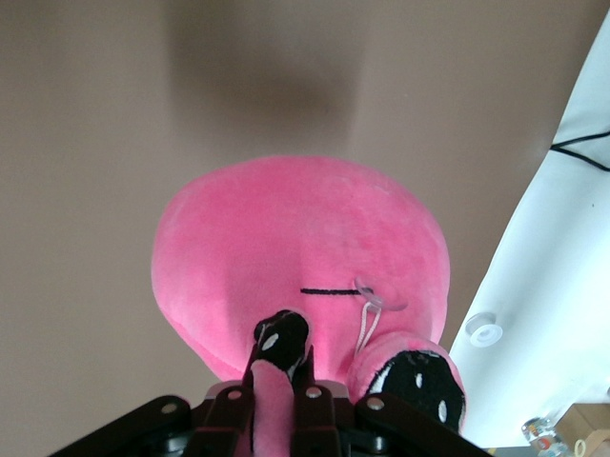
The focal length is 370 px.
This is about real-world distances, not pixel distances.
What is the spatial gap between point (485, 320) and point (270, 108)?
0.527m

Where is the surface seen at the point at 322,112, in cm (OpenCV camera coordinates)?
(1.8, -14.1, 44.2)

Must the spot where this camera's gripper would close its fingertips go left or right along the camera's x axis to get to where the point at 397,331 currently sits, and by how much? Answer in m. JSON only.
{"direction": "right", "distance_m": 0.054}

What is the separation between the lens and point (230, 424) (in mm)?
98

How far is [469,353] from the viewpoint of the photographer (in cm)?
69.9

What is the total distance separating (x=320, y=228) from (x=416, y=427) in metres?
0.110

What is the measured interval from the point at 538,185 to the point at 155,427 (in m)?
0.583

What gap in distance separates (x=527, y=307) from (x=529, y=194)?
23.5cm

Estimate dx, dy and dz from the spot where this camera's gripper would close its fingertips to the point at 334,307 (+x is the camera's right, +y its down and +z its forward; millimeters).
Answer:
(24, -22, 15)

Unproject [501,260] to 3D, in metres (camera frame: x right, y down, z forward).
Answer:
(0.314, 0.049, 0.593)

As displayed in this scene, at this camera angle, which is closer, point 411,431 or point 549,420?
point 411,431

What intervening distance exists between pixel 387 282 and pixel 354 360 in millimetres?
43

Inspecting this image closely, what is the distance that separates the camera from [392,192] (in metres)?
0.211

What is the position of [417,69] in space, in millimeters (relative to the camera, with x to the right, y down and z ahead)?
(130, -188, 430)

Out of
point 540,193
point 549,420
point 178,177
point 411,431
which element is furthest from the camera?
point 549,420

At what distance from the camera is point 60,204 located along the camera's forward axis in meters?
0.459

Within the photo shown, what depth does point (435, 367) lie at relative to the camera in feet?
0.523

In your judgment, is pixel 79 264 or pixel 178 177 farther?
pixel 79 264

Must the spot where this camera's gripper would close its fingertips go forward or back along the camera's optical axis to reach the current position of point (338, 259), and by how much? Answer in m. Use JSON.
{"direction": "forward", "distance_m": 0.024}

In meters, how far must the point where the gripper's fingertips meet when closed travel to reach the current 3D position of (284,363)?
0.034

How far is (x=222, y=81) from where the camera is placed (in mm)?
411

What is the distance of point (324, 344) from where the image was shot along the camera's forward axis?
0.568ft

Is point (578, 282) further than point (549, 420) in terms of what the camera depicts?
No

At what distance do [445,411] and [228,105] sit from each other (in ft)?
1.253

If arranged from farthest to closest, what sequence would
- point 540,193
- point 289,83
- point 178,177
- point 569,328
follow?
point 569,328
point 540,193
point 178,177
point 289,83

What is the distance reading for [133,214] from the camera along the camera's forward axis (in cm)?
47.9

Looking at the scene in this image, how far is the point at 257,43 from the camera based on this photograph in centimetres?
39.7
